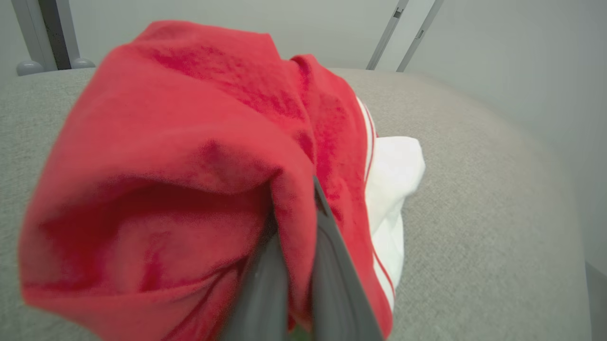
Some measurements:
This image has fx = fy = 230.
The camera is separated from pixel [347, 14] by 789 millimetres.
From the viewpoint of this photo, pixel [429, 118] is 370 millimetres away.
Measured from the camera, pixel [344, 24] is 811 millimetres away.
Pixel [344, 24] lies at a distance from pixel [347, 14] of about 34 millimetres.
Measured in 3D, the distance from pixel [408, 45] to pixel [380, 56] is 125 millimetres.
